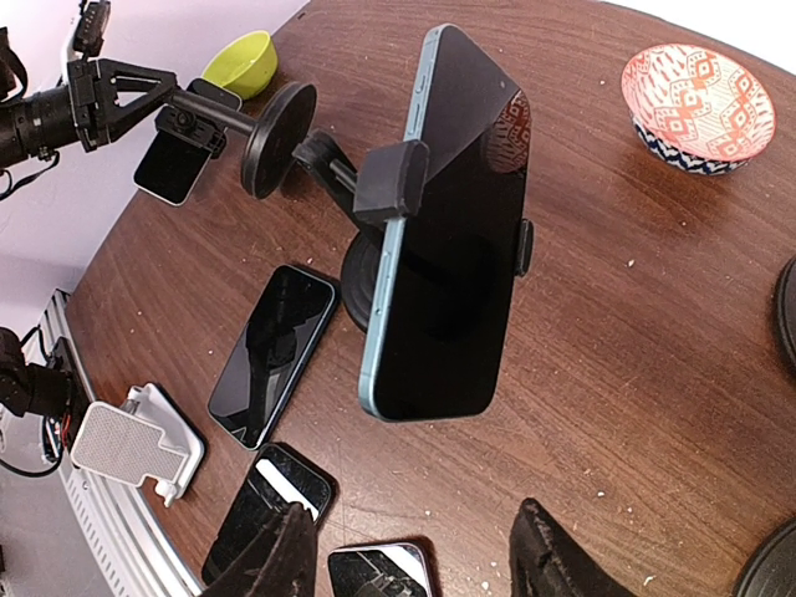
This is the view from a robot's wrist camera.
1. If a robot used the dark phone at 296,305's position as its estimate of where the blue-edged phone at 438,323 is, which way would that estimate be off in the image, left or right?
left
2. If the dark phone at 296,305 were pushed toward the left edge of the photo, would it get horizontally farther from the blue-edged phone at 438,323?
yes
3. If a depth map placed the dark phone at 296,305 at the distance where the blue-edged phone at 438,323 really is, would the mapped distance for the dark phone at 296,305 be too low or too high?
too low
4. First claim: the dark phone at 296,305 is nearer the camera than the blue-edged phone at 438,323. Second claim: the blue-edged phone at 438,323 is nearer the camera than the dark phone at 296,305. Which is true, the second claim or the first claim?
the second claim
